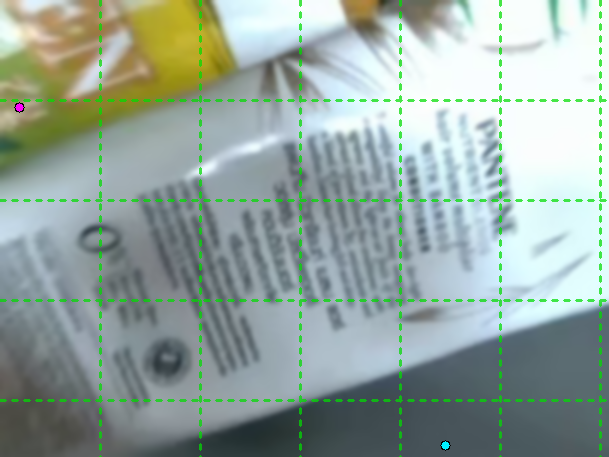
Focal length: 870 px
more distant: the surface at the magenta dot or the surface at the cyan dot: The surface at the cyan dot
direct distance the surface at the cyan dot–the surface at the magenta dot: 109 millimetres
